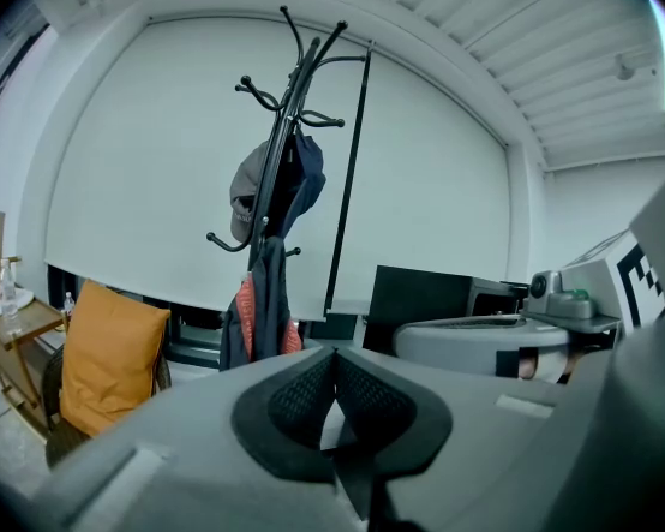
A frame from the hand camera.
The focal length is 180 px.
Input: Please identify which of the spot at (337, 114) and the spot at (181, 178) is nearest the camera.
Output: spot at (181, 178)
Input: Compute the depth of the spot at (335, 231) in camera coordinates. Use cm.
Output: 80.9
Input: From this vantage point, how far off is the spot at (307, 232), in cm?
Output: 77.1
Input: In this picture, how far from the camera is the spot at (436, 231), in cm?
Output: 99.6
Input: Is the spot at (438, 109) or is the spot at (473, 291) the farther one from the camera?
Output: spot at (438, 109)
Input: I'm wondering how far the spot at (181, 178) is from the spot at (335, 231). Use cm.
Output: 71.8
